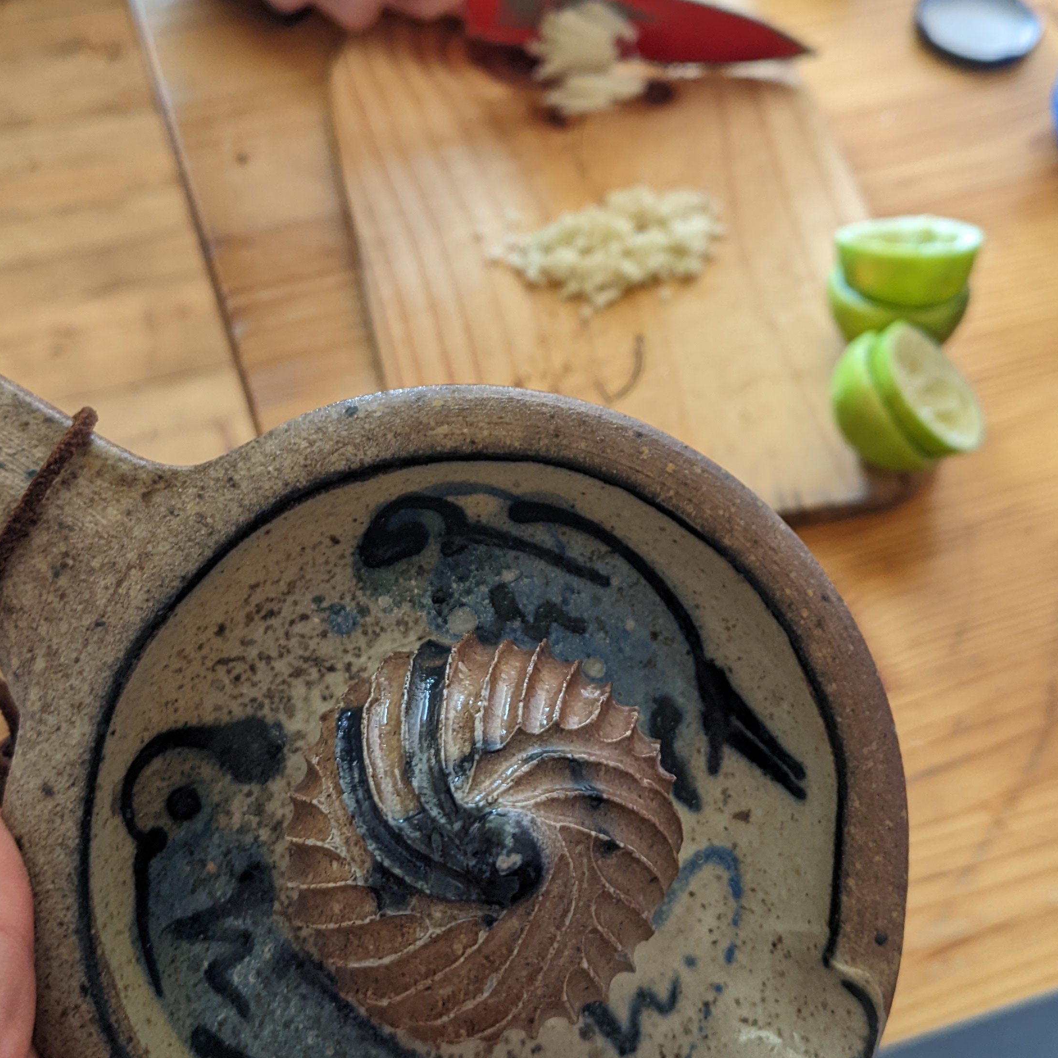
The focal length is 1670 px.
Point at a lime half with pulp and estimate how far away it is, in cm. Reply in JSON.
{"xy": [909, 258], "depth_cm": 59.9}
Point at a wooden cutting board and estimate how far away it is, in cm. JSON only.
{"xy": [651, 341], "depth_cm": 63.1}
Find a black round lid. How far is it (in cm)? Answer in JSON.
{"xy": [976, 23], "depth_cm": 74.2}
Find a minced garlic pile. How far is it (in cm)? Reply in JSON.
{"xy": [620, 245], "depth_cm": 64.3}
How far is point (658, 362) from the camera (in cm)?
62.6
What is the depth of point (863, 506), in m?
0.60
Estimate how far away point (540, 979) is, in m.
0.44
